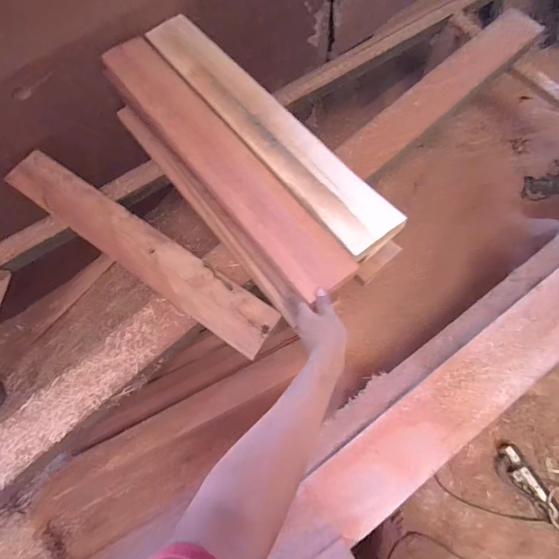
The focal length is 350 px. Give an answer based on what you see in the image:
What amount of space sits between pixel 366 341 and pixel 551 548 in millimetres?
929

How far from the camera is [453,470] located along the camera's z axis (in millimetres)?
1206

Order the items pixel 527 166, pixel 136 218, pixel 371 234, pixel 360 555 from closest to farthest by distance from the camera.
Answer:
pixel 371 234 < pixel 136 218 < pixel 360 555 < pixel 527 166

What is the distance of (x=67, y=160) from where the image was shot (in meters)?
1.036

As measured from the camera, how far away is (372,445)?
651mm

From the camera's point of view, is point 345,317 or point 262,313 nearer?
point 262,313

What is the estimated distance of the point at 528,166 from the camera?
125.0cm

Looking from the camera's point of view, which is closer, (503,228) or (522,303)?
(522,303)

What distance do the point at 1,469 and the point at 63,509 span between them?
12.56 inches

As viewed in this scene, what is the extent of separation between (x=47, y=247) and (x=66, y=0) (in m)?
0.573

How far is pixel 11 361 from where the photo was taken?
130.2cm

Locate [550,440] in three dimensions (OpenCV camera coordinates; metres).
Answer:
(0.945, 0.563, 1.228)

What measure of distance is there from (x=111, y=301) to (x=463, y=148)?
4.716 ft

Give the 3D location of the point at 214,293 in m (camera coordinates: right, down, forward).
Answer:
(-0.139, 0.030, 0.755)

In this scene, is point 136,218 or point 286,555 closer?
point 286,555

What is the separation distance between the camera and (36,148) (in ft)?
3.065

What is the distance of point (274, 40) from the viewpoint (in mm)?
1140

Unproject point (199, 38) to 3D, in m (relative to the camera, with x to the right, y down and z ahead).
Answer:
(-0.190, -0.576, 0.840)

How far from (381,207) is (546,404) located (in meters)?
1.190

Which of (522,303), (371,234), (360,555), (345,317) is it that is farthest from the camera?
(360,555)

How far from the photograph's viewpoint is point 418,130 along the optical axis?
858mm

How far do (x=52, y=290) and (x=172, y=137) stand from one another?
907 millimetres

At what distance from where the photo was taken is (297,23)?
112.5 cm
